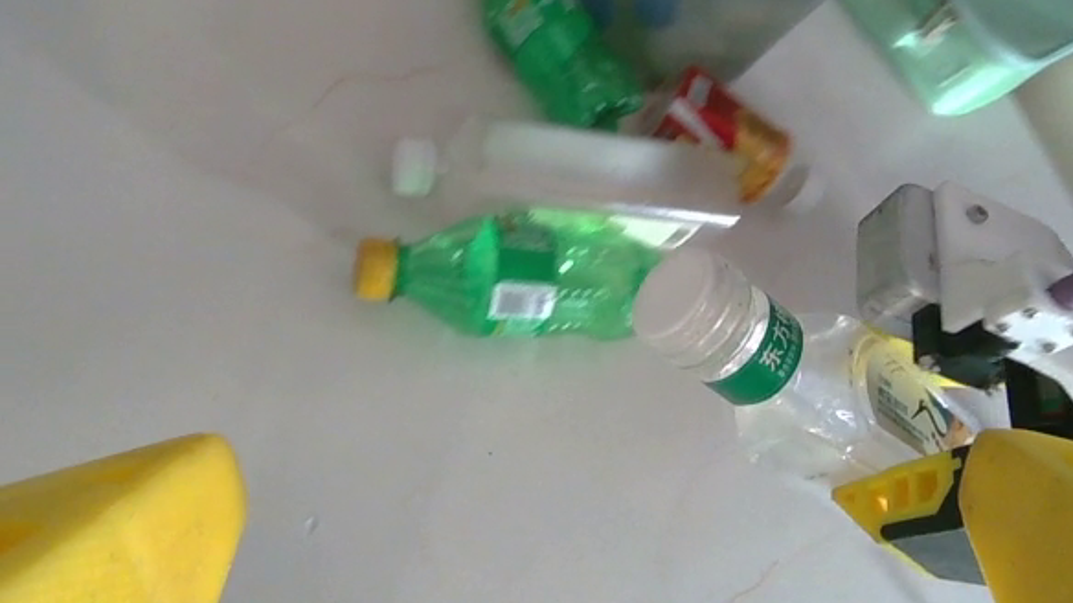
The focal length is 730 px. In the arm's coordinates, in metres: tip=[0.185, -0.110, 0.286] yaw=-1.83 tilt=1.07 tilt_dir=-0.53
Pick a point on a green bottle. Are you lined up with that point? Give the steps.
Green bottle: pixel (581, 83)
Where the gripper would land if lowered vertically: (328, 598)
Offset right in the image: about 0.096 m
Offset up in the image: about 0.281 m
Image right, in the arm's axes = (cos(yaw), sin(yaw)) = (cos(-1.83), sin(-1.83)) = (-0.256, -0.967)
Image up, in the arm's axes = (-sin(yaw), cos(yaw)) = (0.967, -0.256)
Move = offset right * image right + offset up * image up = 0.096 * (-0.256, -0.967) + 0.281 * (0.967, -0.256) = (0.247, -0.165) m
New position = tip + move = (0.185, -0.110) + (0.247, -0.165) = (0.432, -0.275) m
Distance to move = sqrt(0.247^2 + (-0.165)^2) = 0.297 m
Lined up (within 0.02 m)? 0.297 >= 0.02, so no
